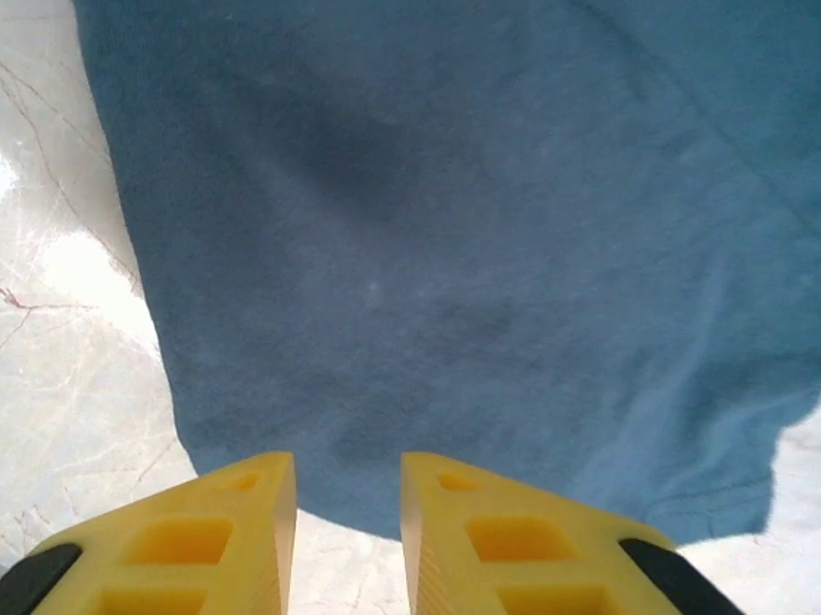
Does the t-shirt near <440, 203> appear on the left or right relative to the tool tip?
right
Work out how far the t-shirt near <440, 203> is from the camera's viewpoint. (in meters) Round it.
0.12 m
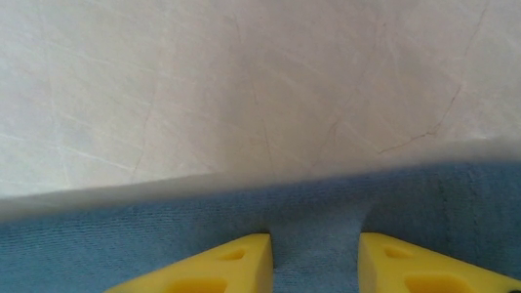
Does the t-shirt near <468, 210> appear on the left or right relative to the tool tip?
right
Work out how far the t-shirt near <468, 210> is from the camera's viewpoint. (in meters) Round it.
0.08 m
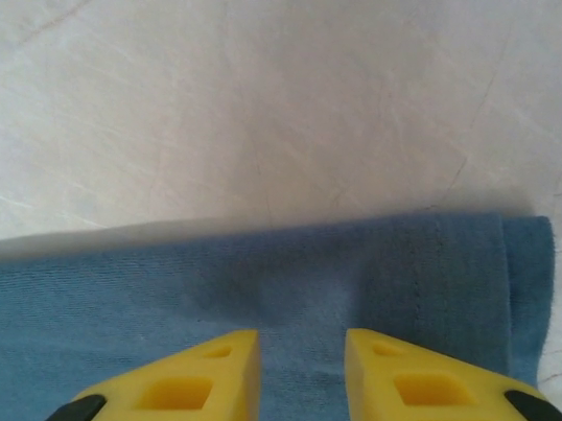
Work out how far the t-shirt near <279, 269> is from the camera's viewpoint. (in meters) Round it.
0.09 m
